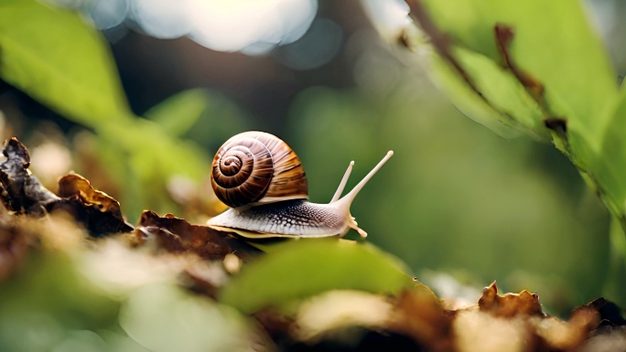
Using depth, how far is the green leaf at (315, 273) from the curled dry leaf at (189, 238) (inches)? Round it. 2 in
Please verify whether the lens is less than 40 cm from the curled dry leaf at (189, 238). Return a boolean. true
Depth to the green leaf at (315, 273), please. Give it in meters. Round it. 0.18 m
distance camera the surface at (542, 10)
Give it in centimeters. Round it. 21 cm
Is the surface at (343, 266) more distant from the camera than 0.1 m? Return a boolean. true
